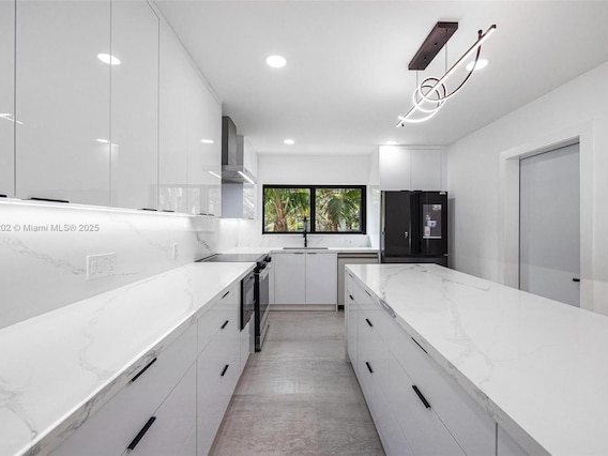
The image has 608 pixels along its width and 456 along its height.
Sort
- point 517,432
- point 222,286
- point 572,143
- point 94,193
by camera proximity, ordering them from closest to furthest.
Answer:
point 517,432, point 94,193, point 222,286, point 572,143

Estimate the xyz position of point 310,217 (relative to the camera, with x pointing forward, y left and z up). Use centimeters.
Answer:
(503, -12, 18)

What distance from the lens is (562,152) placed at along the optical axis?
2.71m

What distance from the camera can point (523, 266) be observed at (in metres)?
3.18

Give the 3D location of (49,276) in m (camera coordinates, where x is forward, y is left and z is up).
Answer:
(1.19, 1.04, -0.20)

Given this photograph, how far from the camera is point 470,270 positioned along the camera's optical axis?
3940 millimetres

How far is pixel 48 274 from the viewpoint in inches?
46.8

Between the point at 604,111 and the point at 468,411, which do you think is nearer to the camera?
the point at 468,411

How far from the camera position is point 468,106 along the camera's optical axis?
2967 mm

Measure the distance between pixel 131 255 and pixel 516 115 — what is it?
12.3 ft

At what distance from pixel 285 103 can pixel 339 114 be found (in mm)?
628

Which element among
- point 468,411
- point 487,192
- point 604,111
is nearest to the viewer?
point 468,411

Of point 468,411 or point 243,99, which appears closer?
point 468,411

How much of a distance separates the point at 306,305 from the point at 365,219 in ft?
5.89

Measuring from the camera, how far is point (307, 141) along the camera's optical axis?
13.6ft

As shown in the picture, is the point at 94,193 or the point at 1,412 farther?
the point at 94,193

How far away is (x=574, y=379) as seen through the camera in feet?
2.28

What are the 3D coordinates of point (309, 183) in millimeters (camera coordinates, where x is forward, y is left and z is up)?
(5008, -101, 765)

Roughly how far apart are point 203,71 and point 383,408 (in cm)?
258

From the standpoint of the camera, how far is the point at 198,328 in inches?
52.6

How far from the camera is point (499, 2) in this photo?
156 centimetres

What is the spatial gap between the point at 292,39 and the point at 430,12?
82cm

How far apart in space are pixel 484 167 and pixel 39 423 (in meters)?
4.24
